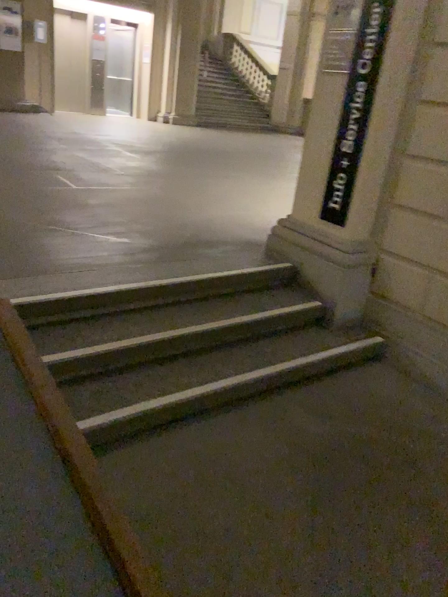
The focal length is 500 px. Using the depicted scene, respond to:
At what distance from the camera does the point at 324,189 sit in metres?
3.12

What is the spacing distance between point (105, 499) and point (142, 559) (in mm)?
351

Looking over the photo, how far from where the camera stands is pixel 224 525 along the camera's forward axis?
69.4 inches

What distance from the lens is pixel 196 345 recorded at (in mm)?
2596

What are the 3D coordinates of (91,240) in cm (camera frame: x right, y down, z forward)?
(-86, -34, 324)

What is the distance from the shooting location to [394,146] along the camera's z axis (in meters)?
2.81

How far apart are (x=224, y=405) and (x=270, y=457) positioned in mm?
382

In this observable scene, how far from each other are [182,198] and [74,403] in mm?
2912

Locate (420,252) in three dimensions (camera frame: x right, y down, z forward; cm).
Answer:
(110, -22, 278)

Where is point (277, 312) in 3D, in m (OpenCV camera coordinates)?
(0.31, 0.12, 2.83)

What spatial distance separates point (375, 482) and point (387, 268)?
53.7 inches

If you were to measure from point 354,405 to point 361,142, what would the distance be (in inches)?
56.9

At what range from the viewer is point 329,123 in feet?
9.80

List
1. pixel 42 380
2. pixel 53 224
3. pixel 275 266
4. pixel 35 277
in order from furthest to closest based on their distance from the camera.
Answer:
1. pixel 53 224
2. pixel 275 266
3. pixel 35 277
4. pixel 42 380

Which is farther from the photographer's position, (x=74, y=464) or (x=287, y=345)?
(x=287, y=345)

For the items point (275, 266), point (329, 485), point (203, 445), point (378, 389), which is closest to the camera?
point (329, 485)

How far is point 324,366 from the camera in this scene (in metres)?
2.77

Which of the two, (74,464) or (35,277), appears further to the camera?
(35,277)

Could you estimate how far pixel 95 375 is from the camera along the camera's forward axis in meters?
2.24

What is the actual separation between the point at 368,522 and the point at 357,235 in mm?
1665

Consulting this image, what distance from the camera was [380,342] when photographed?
3.02m

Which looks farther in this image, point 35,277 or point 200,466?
point 35,277

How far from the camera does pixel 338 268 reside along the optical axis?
2959mm
